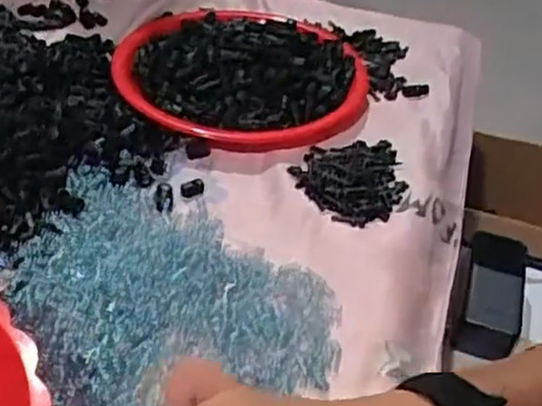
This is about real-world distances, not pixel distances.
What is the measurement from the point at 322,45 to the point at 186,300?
15.25 inches

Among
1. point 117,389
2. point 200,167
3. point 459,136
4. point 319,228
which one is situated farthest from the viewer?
point 459,136

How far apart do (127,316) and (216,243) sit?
0.107 metres

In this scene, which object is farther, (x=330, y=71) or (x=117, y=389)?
(x=330, y=71)

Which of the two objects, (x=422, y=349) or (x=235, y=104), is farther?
(x=235, y=104)

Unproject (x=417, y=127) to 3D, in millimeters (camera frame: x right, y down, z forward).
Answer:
(145, -75, 729)

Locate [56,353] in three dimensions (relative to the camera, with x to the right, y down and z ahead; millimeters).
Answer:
(-141, 99, 470)

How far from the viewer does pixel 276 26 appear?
2.570 feet

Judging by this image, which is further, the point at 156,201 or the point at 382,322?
the point at 156,201

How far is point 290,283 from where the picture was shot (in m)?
0.551

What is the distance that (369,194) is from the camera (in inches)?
24.42

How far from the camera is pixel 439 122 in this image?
0.734m

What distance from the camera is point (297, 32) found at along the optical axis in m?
0.796

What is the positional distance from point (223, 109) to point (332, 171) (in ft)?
0.409

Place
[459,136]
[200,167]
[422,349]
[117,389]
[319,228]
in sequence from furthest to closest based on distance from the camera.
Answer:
[459,136]
[200,167]
[319,228]
[422,349]
[117,389]

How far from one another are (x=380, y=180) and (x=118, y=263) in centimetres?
24.6

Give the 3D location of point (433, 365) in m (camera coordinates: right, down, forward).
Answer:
(0.120, 0.120, 0.552)

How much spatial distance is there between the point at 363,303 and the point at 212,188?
0.175 meters

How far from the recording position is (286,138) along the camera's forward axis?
0.675 meters

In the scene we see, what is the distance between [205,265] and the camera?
21.56 inches

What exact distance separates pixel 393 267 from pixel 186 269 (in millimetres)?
161

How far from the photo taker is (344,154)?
26.39 inches

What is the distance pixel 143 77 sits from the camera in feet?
2.402
